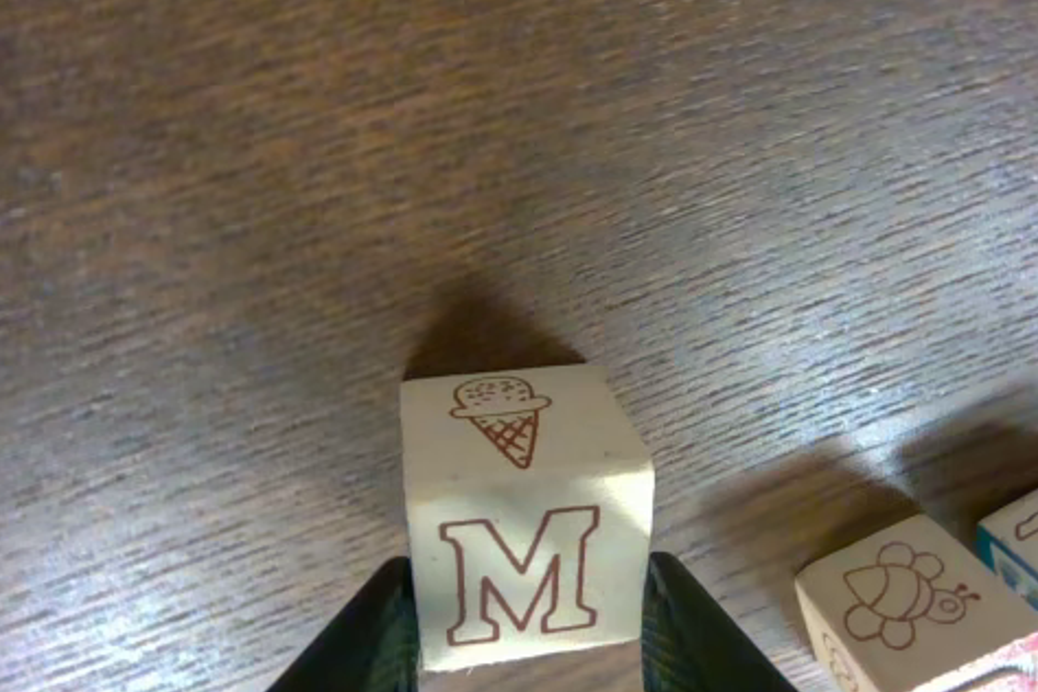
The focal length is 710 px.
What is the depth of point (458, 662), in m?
0.090
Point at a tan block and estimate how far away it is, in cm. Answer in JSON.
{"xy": [526, 458], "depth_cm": 8.8}
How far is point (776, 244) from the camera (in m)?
0.112
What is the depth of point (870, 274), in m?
0.117
